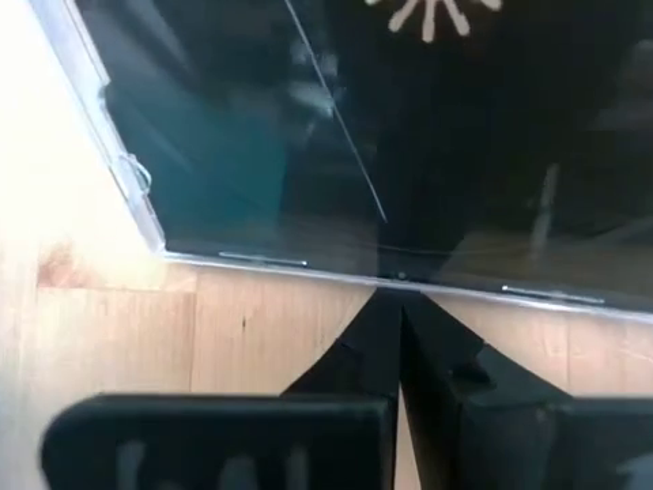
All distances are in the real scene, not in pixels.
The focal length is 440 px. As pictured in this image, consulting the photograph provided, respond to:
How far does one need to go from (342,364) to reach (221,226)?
60 millimetres

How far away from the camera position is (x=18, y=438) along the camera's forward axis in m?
0.121

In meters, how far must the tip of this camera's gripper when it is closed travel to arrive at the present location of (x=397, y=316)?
0.020

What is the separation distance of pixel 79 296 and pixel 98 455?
3.94 inches

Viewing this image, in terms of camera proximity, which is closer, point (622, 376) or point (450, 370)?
point (450, 370)

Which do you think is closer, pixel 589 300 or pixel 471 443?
pixel 471 443

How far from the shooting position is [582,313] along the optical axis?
4.09 inches

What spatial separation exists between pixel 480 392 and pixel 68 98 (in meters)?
0.133

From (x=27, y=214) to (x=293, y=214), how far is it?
7.8 cm

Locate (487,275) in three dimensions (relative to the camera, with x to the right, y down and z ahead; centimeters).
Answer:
(4.1, 0.8, 10.9)

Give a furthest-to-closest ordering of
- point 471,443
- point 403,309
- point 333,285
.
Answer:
point 333,285 > point 403,309 > point 471,443

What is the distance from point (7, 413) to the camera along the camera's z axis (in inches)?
4.80

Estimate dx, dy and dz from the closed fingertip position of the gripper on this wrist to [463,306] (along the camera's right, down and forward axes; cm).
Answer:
(1.8, -0.2, 0.2)

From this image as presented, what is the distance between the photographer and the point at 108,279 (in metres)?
0.121

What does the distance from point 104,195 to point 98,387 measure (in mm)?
51

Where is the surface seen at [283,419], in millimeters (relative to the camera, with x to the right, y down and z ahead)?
(-3, 13, 33)

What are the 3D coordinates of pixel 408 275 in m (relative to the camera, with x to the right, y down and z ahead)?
(0.022, 0.008, 0.115)

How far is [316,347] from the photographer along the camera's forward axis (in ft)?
0.359

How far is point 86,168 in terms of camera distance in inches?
4.95

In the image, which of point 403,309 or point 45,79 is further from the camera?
point 45,79

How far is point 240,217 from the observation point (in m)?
0.112

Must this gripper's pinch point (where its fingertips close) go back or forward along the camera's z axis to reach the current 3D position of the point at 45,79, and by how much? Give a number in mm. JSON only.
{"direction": "forward", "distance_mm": 23}

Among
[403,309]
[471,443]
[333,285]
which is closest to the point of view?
[471,443]

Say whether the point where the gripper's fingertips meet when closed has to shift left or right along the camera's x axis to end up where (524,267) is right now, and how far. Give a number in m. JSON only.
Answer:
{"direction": "right", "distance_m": 0.031}

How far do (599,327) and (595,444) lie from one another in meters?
0.083

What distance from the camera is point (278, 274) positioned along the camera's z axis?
4.46 inches

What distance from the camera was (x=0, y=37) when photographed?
136 mm
